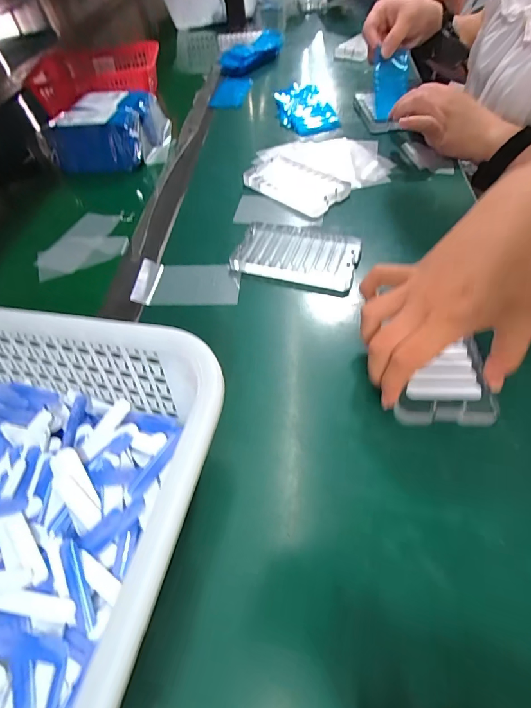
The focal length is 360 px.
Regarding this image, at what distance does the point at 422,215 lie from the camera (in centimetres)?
42.3

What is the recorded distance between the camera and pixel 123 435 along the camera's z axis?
24.7cm

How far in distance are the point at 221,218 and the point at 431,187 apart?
276 mm

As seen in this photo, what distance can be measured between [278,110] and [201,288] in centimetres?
39.7

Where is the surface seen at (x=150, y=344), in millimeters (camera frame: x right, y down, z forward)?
(-69, -6, 218)

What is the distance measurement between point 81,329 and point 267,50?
76.0 centimetres

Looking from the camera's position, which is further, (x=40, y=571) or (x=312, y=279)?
(x=312, y=279)

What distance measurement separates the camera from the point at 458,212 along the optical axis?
42.3 centimetres

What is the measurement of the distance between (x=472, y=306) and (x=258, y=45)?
76.6cm

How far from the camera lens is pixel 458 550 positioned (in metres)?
0.22

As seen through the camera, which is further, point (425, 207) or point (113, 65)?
point (113, 65)

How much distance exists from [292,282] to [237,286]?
2.14 inches

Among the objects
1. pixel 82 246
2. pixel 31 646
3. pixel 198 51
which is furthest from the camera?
pixel 198 51

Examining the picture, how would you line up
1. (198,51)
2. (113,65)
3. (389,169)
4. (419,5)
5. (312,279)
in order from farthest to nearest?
1. (198,51)
2. (113,65)
3. (419,5)
4. (389,169)
5. (312,279)

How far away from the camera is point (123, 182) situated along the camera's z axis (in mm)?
531

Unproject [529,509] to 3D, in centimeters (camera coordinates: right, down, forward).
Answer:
(16.6, 9.8, 22.9)

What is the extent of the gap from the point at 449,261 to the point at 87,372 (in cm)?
25.0

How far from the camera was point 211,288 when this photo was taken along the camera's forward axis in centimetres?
36.1

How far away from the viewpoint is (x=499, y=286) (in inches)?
8.42

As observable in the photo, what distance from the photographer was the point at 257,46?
2.321 feet

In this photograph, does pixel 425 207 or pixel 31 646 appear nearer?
pixel 31 646

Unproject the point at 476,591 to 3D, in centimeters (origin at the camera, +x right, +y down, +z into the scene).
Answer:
(11.9, 13.3, 20.4)

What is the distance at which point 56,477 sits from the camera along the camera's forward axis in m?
0.22
